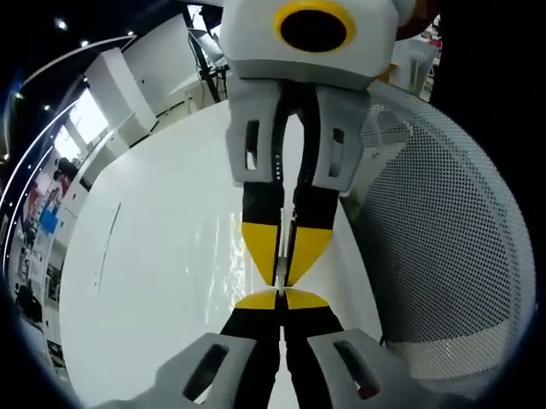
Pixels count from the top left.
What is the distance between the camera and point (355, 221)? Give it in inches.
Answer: Around 9.9 inches.
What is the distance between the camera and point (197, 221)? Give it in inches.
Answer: Around 11.6 inches.
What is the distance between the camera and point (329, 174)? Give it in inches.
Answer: Around 3.8 inches.
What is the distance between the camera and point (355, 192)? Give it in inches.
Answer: Around 9.9 inches.
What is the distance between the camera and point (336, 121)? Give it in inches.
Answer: Around 3.4 inches.
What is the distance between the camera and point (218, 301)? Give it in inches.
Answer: Around 8.2 inches.
